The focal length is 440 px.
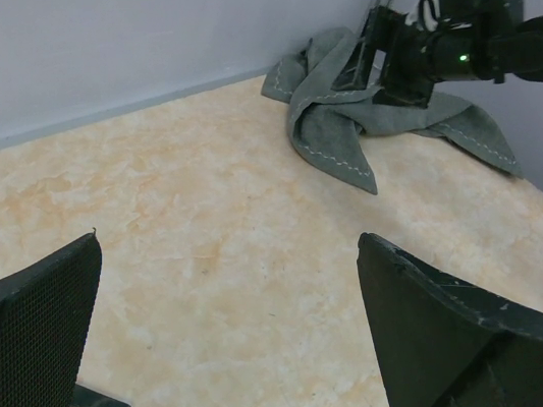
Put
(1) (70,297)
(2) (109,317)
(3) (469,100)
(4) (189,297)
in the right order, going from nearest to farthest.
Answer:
1. (1) (70,297)
2. (2) (109,317)
3. (4) (189,297)
4. (3) (469,100)

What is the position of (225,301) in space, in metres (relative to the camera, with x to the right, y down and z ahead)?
(-0.049, 0.102, 0.458)

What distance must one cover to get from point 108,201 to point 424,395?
453 millimetres

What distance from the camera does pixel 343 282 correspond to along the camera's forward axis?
0.516 meters

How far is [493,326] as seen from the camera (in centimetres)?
7.9

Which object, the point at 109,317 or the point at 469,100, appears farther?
the point at 469,100

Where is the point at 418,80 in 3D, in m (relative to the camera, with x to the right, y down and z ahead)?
(0.171, -0.145, 0.532)

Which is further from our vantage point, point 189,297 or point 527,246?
point 527,246

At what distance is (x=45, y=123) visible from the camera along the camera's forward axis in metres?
0.543

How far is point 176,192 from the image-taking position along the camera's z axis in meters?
0.532

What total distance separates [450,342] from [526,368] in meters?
0.022

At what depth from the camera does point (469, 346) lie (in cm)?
8.4

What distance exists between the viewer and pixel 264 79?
28.97 inches

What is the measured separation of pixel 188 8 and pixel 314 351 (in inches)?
18.10

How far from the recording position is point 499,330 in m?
0.076

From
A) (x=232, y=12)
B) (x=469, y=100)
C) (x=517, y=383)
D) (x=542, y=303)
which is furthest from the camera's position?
(x=469, y=100)

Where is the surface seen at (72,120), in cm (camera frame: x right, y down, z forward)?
(-26.6, -11.1, 56.2)

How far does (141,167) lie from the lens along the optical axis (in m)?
0.542

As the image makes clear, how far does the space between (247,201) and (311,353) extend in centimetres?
19.7

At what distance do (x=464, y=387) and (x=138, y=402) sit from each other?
351mm

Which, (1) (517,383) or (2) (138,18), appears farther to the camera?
(2) (138,18)

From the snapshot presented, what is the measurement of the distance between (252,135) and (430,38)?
0.861ft

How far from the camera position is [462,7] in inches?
17.34
